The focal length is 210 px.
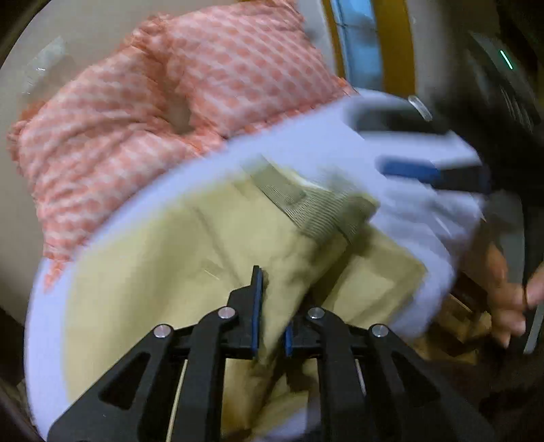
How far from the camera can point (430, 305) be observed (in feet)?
0.350

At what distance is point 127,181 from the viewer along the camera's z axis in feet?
1.079

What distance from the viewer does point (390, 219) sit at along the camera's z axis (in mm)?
170

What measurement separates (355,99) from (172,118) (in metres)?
0.488

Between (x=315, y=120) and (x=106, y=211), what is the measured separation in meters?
0.455

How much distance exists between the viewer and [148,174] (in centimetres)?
35.0

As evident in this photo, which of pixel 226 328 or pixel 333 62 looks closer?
pixel 226 328

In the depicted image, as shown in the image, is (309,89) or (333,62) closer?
(309,89)

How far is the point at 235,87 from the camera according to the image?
37.9 cm

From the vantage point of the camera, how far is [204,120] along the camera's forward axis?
0.425 m

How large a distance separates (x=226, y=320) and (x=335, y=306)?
68 millimetres

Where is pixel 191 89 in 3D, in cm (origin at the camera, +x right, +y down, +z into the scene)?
(-20.2, -33.5, 42.0)

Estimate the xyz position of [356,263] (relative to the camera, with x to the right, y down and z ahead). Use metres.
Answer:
(0.055, 0.027, 0.127)

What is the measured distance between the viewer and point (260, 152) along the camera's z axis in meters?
0.322

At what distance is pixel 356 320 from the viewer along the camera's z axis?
0.105 metres

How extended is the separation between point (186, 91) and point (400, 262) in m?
0.571

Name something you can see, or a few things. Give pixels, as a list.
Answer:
- khaki pants (163, 272)

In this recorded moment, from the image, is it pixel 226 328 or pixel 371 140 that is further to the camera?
pixel 371 140
